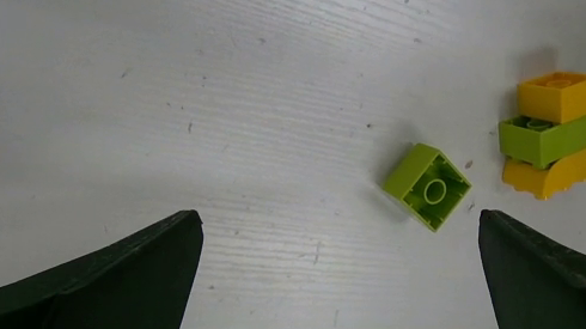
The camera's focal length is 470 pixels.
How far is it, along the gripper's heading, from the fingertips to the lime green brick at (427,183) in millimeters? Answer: 58 mm.
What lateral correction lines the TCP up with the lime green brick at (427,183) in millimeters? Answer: 42 mm to the right.
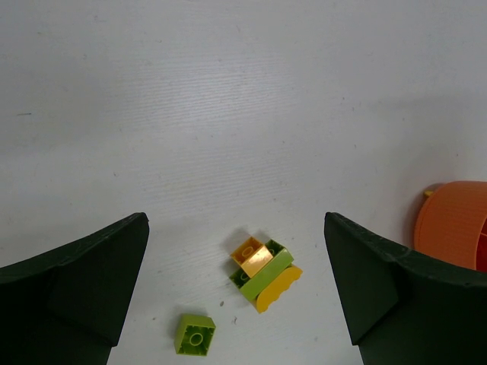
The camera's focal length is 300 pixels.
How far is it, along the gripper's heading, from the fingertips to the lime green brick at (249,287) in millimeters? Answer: 27 mm.
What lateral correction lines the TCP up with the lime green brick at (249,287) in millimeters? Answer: 9 mm to the right.
